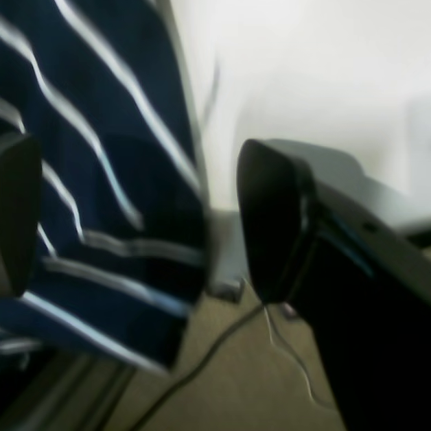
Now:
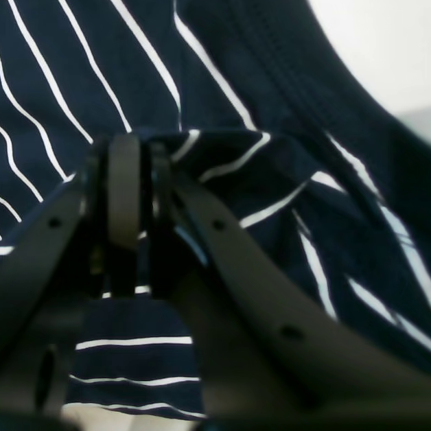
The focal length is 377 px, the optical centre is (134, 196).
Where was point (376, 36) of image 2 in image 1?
out of view
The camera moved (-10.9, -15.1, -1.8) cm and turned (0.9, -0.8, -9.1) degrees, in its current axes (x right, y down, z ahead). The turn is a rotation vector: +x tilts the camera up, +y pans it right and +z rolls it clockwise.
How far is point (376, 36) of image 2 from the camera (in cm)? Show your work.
Same point in image 1: out of view, so can't triangulate
Depth by eye ≈ 12.2 cm
